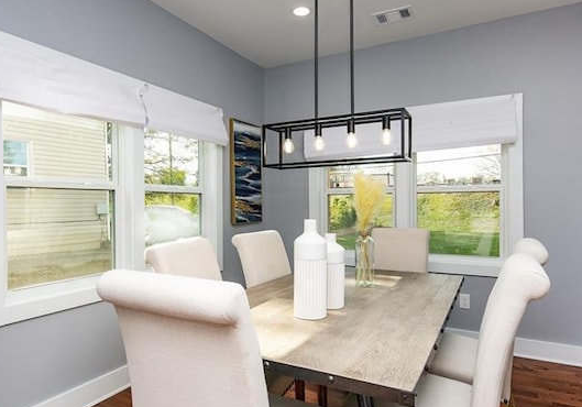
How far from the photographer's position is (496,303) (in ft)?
3.97

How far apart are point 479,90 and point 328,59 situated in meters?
1.43

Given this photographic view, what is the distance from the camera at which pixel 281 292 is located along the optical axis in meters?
2.10

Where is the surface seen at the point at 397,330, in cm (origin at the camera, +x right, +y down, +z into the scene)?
(40, 48, 149)

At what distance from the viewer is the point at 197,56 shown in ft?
10.8

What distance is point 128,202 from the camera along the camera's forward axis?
2699mm

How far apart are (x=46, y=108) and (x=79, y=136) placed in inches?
16.0

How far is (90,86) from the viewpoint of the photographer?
2.33 meters

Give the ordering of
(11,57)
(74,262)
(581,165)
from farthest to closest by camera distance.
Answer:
1. (581,165)
2. (74,262)
3. (11,57)

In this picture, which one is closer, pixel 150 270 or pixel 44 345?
pixel 44 345

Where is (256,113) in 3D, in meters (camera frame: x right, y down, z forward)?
(-0.36, -0.94, 4.11)

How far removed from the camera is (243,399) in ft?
3.22

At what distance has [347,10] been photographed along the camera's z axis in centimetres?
298

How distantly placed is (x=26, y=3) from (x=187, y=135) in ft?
4.19

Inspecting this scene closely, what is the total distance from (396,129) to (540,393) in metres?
2.16

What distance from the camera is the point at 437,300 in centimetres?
192

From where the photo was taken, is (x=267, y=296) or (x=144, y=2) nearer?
(x=267, y=296)

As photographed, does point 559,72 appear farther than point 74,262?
Yes

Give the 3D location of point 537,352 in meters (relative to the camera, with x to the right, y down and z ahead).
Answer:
(1.92, 1.16, 3.07)

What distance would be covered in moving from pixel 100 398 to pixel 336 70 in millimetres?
3331

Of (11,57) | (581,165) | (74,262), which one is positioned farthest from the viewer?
(581,165)

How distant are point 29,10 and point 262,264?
1938 mm

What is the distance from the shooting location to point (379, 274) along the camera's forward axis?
8.54ft
